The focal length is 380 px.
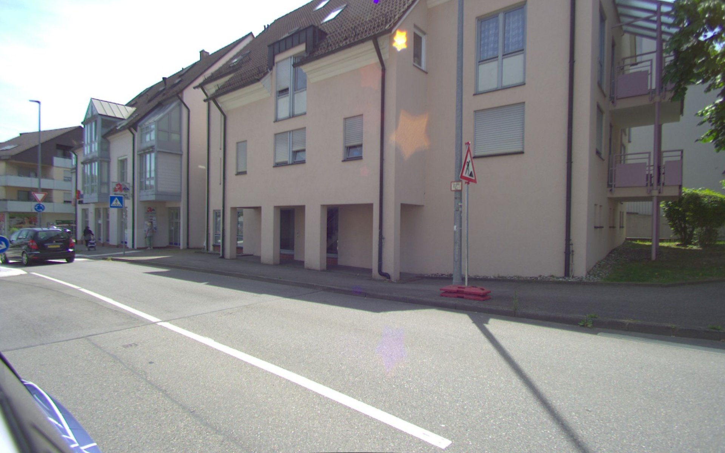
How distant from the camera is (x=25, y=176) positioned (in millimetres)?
43796

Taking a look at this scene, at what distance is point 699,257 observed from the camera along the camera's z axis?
9.80m

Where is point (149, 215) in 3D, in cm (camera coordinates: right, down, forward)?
(-1331, -59, 2420)

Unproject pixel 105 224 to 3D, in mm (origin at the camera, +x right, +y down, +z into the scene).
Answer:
(-18526, -90, 27754)

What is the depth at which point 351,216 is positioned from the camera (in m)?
14.3

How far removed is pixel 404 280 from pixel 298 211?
733 centimetres

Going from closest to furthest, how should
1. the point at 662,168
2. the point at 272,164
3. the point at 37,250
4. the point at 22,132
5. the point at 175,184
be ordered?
the point at 662,168 < the point at 272,164 < the point at 37,250 < the point at 175,184 < the point at 22,132

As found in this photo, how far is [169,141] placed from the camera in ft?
75.0

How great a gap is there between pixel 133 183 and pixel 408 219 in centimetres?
1938

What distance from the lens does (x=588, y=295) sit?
701 cm

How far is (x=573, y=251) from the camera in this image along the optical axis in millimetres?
9490

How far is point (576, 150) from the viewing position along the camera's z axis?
943 cm

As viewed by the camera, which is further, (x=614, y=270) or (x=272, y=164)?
(x=272, y=164)

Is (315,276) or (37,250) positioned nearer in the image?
(315,276)

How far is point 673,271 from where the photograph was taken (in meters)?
8.32

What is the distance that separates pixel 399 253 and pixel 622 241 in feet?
31.3

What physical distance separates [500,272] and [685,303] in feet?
15.3

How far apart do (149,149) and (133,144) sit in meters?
2.07

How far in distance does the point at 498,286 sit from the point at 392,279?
9.47 ft

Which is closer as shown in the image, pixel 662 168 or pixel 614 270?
pixel 614 270

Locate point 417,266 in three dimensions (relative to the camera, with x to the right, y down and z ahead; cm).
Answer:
(201, 133, 1248)

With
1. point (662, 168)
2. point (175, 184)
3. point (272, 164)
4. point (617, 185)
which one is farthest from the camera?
point (175, 184)

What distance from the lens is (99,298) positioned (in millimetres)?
7807
